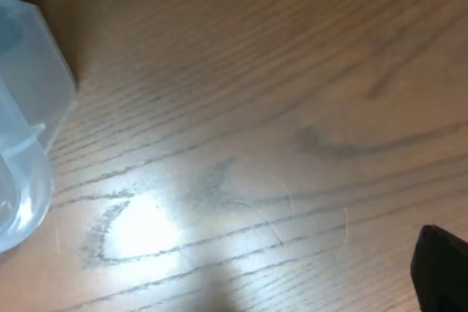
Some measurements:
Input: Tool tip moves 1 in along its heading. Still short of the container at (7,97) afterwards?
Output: Yes.
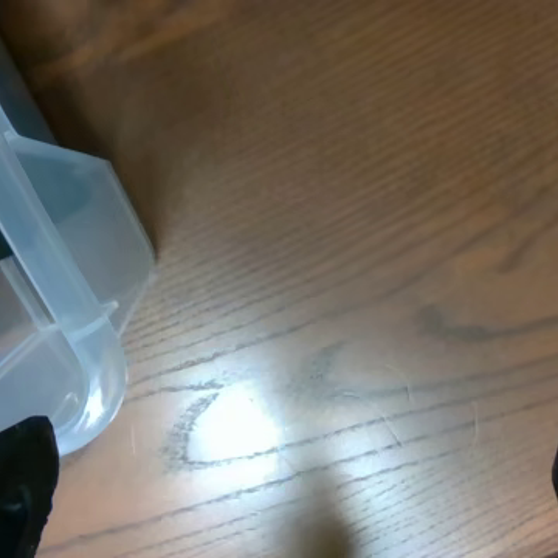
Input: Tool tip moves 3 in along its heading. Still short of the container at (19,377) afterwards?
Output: Yes.
